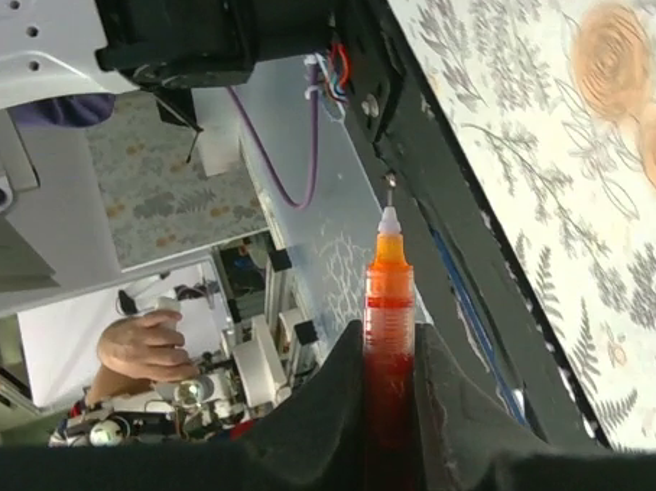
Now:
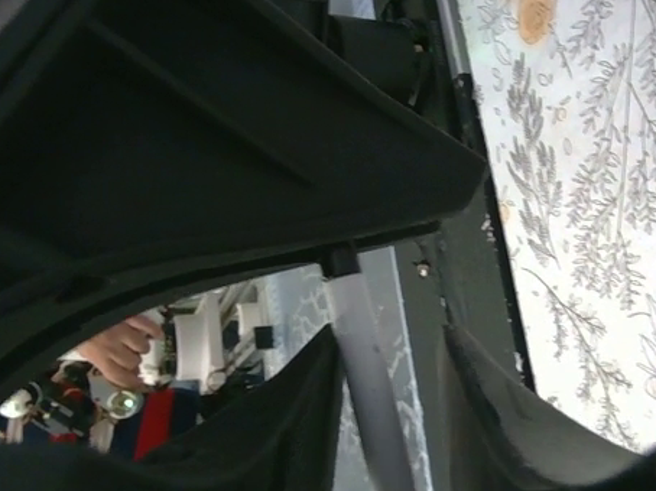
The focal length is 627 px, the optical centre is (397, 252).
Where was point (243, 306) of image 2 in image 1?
[285, 314]
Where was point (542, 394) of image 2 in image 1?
[511, 239]
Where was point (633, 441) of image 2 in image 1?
[590, 234]
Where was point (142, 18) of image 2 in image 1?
out of view
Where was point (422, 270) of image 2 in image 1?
[390, 181]
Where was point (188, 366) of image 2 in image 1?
[255, 390]
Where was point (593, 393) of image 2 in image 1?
[548, 209]
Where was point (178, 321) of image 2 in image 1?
[235, 351]
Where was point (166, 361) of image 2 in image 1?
[234, 391]
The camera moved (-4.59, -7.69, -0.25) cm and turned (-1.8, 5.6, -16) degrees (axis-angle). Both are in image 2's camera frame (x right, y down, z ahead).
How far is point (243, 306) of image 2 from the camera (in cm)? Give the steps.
Match in image 1: (285, 314)
Lens distortion: small
With the camera's turn undone = (285, 314) rotated by (1.8, -5.6, 16) degrees = (211, 253)
Disparity in y = 253 - 306 = -53 px
Pixels from centre = 253 - 252 = 1 px
Depth = (focal length * move down - pixels from centre * move ahead) / disparity = (627 * (-7.69) - 1 * (-0.25)) / (-53) = (-4821.63 - (-0.25)) / (-53) = -4821.38 / (-53) = 91.0 cm
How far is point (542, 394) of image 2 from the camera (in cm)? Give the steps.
Match in image 1: (511, 239)
Lens distortion: small
With the camera's turn undone = (511, 239) rotated by (1.8, -5.6, 16) degrees = (451, 243)
Disparity in y = 243 - 394 = -151 px
Pixels from centre = 243 - 252 = -9 px
Depth = (focal length * move down - pixels from centre * move ahead) / disparity = (627 * (-7.69) - (-9) * (-0.25)) / (-151) = (-4821.63 - 2.25) / (-151) = -4823.88 / (-151) = 31.9 cm
